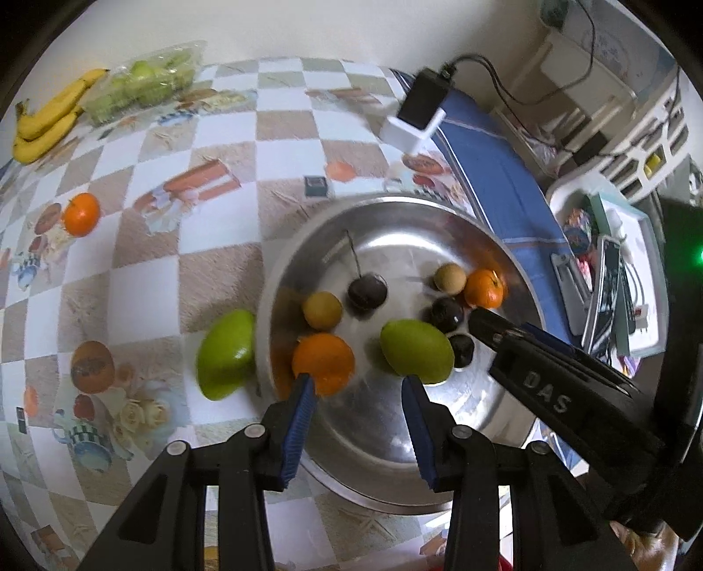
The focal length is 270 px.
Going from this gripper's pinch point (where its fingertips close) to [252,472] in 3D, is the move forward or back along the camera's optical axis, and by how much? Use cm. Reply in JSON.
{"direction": "back", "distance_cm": 7.5}

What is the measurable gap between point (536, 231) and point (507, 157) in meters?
0.16

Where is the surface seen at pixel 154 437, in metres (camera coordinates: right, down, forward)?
(-0.136, 0.086, 0.128)

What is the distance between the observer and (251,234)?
190 mm

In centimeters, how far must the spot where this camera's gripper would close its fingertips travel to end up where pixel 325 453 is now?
5.3

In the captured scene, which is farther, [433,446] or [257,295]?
[257,295]

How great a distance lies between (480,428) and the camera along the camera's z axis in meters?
0.19

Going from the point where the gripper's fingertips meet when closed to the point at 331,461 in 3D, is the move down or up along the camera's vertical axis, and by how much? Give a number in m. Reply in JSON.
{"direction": "down", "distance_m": 0.053}

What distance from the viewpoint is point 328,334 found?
0.16m

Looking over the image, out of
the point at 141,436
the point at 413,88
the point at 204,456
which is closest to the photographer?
the point at 204,456

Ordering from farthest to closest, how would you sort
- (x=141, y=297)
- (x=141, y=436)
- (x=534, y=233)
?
(x=534, y=233), (x=141, y=297), (x=141, y=436)

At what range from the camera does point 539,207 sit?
0.32m

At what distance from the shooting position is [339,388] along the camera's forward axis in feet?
0.50

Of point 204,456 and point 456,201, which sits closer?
point 204,456

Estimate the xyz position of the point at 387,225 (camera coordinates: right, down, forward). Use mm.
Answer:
(25, -66, 207)

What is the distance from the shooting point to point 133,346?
0.14 m

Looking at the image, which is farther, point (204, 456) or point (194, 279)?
point (194, 279)

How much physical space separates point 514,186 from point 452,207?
8.06 inches

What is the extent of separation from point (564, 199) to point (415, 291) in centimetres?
40.3

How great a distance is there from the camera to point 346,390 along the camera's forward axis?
0.17 m

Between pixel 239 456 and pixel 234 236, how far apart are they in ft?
0.55

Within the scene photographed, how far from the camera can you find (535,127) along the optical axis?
38.1 centimetres

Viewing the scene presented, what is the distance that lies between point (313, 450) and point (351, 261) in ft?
0.44

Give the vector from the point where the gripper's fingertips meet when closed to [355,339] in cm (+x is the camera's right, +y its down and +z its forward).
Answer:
(0.0, -1.3, 5.7)

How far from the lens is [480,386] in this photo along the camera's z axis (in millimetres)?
204

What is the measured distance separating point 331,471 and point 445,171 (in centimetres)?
31.4

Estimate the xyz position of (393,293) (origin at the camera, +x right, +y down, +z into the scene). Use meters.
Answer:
(0.029, -0.012, 0.206)
